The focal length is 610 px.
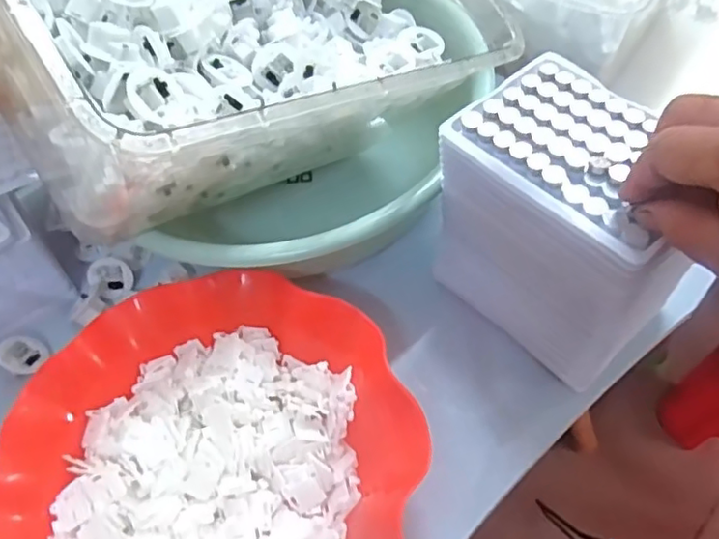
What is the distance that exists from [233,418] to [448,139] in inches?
8.09

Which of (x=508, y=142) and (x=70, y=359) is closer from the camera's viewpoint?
(x=508, y=142)

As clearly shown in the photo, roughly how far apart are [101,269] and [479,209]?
0.29m

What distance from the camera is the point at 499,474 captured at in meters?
0.37

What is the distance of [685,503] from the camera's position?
97.3 centimetres

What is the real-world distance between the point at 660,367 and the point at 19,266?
105.2 centimetres

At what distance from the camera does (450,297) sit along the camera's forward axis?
1.416 feet

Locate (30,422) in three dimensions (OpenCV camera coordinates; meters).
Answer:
(-0.187, 0.087, 0.350)

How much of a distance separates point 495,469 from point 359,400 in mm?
94

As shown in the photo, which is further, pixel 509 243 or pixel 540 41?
pixel 540 41

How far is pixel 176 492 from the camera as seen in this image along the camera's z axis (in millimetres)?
352

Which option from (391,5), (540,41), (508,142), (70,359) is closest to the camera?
(508,142)

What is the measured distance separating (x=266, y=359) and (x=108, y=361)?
9.7 cm

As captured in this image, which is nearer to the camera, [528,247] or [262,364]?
[528,247]

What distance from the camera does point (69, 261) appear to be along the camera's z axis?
0.48 meters

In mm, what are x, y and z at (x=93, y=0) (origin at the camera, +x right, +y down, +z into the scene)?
(-150, -151, 344)

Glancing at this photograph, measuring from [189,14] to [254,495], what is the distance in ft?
0.94

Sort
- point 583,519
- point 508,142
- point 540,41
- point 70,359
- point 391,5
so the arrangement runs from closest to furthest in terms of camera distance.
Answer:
point 508,142, point 70,359, point 391,5, point 540,41, point 583,519

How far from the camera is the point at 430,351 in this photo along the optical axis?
1.374 ft

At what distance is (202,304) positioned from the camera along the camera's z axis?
1.279 ft

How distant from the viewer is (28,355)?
43.5cm

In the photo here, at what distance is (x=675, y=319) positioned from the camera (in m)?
0.41

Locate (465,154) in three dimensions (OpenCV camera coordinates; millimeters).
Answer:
(57, -62, 329)
